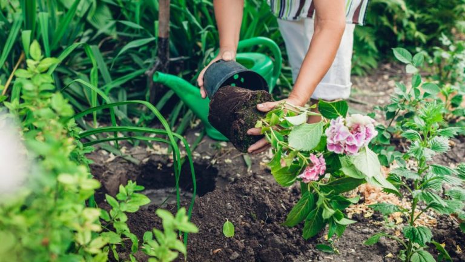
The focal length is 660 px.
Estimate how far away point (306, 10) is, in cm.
216.1
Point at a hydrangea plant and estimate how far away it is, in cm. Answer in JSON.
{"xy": [322, 161], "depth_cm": 162.9}
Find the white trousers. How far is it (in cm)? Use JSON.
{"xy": [338, 67], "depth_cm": 225.8}
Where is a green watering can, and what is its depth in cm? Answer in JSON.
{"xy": [241, 58], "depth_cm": 234.0}
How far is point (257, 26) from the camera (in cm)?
274.2
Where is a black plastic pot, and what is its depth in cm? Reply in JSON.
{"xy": [231, 77], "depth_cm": 201.1}
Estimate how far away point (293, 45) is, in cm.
238.5
